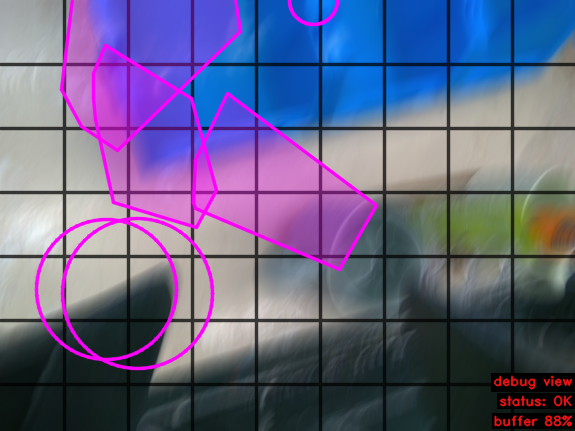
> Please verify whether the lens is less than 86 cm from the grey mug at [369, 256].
Yep
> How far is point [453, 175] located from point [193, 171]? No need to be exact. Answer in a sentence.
I'd say 31 cm.
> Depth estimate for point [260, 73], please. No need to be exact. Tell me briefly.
Depth: 38 cm.
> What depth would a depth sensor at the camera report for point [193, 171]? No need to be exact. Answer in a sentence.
Its depth is about 36 cm.
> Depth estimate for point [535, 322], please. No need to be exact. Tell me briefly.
51 cm, roughly.
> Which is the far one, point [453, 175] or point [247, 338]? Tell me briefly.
Looks like point [453, 175].
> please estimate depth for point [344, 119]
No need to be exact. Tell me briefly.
Approximately 35 cm.
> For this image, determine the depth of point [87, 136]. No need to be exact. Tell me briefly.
Looks like 33 cm.
